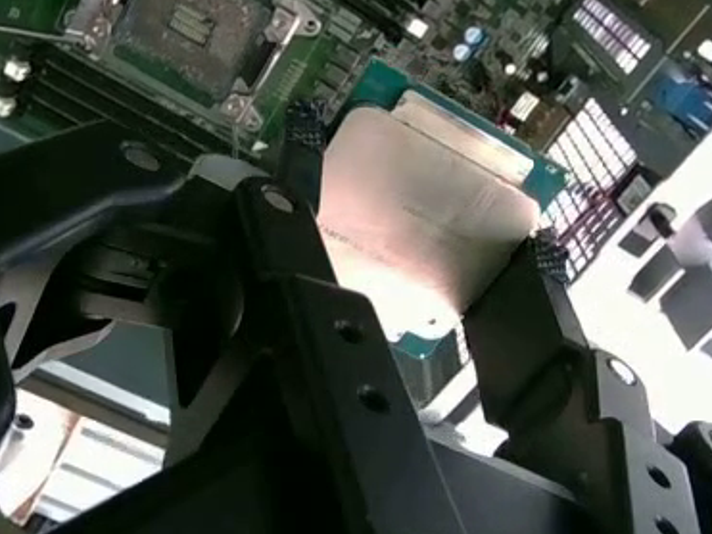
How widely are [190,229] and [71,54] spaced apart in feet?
0.957

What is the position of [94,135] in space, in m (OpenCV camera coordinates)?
(-0.036, -0.018, 0.105)

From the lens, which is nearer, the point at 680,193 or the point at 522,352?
the point at 522,352

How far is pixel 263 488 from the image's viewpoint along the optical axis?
7.3cm

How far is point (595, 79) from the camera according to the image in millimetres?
329

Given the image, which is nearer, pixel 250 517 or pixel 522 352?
pixel 250 517

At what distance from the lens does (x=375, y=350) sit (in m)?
0.086

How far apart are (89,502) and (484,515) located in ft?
1.763

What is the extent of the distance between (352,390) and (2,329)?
0.134 feet

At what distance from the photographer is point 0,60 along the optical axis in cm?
36.0

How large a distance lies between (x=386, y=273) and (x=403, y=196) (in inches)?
0.63

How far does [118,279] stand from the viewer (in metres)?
0.102

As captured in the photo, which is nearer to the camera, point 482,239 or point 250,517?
point 250,517

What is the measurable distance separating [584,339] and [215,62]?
0.276 meters

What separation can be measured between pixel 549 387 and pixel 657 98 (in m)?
0.166

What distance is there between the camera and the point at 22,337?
91 millimetres

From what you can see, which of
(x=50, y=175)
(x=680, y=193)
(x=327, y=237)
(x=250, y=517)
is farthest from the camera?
(x=680, y=193)

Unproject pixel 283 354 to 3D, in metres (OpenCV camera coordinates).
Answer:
(-0.008, 0.010, 0.084)

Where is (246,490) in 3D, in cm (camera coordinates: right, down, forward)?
(-1.0, 2.1, 7.2)

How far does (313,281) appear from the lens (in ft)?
0.303

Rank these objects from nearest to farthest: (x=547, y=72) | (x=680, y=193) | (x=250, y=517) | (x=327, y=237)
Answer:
(x=250, y=517) → (x=327, y=237) → (x=680, y=193) → (x=547, y=72)

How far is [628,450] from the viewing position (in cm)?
9.5

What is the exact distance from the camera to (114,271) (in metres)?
0.101
